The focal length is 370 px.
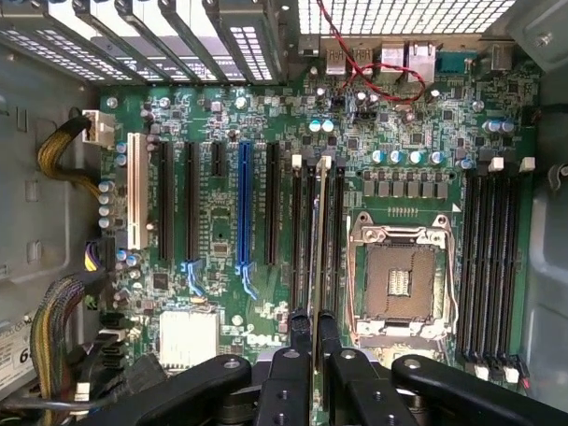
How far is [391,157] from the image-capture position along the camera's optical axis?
26.1 centimetres

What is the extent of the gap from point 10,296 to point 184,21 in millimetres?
184

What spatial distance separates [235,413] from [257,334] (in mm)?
190

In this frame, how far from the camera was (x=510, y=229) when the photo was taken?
0.26m

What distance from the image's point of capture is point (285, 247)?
277mm

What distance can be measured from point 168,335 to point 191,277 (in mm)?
50

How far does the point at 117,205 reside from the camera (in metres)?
0.28

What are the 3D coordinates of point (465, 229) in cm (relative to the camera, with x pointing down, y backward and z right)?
(1.2, -26.3, 13.0)

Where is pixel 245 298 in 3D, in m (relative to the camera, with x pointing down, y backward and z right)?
(0.066, -0.282, -0.030)

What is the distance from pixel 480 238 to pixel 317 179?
124 millimetres

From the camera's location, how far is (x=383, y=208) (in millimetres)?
270

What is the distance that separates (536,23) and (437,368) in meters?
0.19

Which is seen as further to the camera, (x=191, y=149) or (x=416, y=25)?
(x=191, y=149)

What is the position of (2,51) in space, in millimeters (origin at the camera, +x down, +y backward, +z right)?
(-89, -203, -156)

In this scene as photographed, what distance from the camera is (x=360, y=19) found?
20.9 centimetres

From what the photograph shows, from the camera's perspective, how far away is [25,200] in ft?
0.73

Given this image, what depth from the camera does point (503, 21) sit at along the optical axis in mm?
207

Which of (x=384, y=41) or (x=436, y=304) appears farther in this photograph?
(x=436, y=304)

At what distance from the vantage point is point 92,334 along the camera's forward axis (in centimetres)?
28.6

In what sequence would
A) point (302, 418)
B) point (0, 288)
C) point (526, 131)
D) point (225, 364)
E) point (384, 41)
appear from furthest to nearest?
point (526, 131), point (384, 41), point (0, 288), point (225, 364), point (302, 418)

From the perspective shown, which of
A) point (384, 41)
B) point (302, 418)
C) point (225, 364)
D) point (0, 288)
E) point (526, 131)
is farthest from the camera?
point (526, 131)

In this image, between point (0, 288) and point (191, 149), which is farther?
point (191, 149)

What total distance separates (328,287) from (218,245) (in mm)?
89
